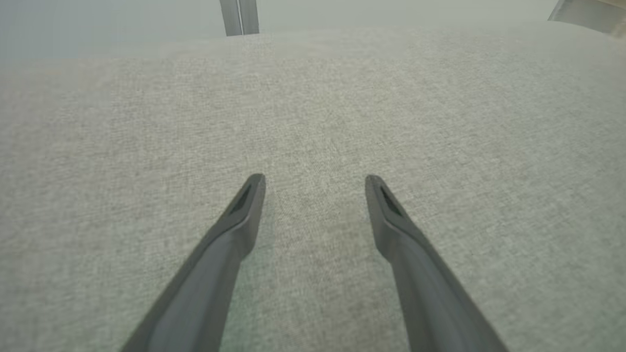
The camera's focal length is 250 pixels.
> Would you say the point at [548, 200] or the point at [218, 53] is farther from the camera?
Looks like the point at [218, 53].
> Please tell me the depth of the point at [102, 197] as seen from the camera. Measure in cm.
The camera is 10.9 cm from the point at [102, 197].
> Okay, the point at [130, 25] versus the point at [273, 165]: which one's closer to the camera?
The point at [273, 165] sits closer.
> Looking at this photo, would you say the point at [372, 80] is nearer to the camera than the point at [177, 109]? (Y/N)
N
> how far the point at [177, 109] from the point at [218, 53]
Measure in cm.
Roughly 9.5 cm.
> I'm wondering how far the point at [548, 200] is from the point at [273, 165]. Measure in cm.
About 14.0 cm.
